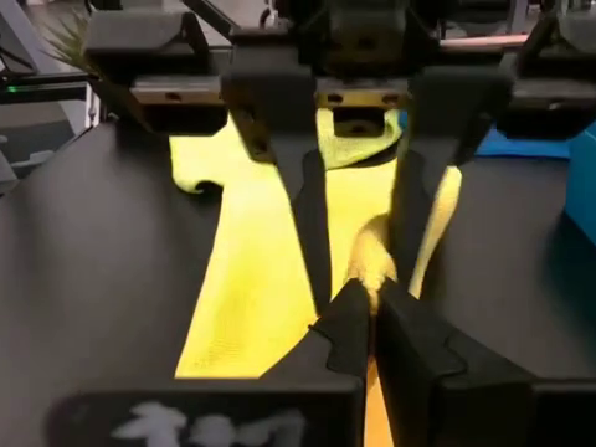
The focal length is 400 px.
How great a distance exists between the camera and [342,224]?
0.981ft

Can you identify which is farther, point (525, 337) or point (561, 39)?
point (525, 337)

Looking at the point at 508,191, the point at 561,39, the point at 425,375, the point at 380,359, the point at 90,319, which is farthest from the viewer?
the point at 508,191

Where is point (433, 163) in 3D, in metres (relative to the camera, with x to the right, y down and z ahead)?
(0.048, -0.021, 0.139)

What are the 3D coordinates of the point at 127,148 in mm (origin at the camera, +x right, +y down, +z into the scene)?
(-186, -82, 458)

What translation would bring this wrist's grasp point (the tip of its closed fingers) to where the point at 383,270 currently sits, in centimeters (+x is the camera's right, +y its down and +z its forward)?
(0.5, -0.6, 0.5)

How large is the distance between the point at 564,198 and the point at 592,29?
212mm

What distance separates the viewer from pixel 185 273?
0.28 meters

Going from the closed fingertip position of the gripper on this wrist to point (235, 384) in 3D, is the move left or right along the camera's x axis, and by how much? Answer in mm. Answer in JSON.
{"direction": "left", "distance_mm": 25}

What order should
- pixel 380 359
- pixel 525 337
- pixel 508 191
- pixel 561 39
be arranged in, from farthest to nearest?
pixel 508 191 > pixel 525 337 > pixel 561 39 > pixel 380 359

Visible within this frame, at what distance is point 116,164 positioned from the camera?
1.410ft

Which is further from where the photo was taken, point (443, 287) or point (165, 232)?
point (165, 232)

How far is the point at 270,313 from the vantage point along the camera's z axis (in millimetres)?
240

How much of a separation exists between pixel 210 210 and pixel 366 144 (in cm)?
15.9

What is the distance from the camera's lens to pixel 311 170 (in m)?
0.13

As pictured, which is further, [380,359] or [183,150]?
[183,150]

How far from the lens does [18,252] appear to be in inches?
12.84

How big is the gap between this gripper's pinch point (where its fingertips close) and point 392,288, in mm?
13

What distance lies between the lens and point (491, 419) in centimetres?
4.1

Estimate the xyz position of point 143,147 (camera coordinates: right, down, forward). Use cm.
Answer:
(-16.8, -8.4, 45.6)

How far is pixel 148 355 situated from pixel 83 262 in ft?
0.37

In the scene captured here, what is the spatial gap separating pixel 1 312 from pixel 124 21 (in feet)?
0.75

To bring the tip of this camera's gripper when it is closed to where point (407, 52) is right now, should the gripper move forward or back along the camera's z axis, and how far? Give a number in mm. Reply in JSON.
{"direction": "forward", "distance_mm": 26}

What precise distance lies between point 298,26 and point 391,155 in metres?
0.26

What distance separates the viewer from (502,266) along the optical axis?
25.1 centimetres

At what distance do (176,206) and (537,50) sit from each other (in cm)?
29.1

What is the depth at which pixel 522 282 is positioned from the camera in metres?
0.24
